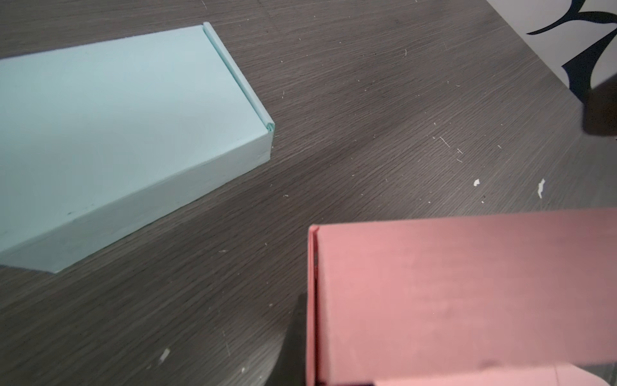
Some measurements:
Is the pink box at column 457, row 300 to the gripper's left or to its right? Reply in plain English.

Right, that's it.

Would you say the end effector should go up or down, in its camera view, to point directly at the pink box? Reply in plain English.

Shift up.

